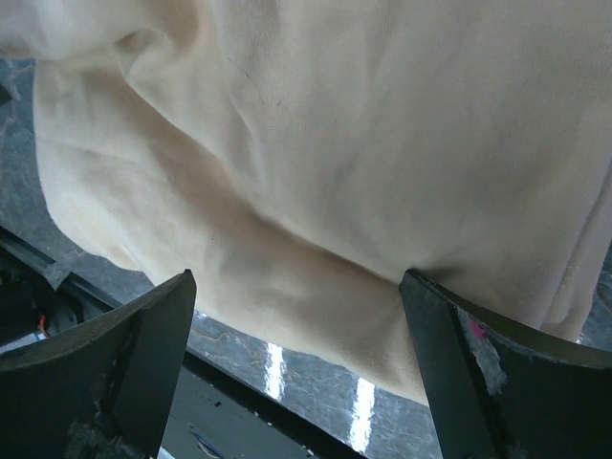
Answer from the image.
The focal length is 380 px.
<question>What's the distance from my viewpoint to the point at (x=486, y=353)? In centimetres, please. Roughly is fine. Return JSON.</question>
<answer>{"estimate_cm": 8}</answer>
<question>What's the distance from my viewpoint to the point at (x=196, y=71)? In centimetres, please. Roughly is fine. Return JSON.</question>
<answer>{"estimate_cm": 15}</answer>
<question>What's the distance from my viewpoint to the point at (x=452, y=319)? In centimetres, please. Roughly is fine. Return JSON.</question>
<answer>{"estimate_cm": 10}</answer>
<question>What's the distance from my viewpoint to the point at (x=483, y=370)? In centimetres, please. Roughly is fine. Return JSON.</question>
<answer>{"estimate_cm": 9}</answer>
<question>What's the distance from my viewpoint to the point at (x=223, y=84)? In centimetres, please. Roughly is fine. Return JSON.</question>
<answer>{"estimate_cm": 14}</answer>
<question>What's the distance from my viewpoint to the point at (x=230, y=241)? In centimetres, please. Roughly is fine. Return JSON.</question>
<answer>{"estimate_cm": 16}</answer>
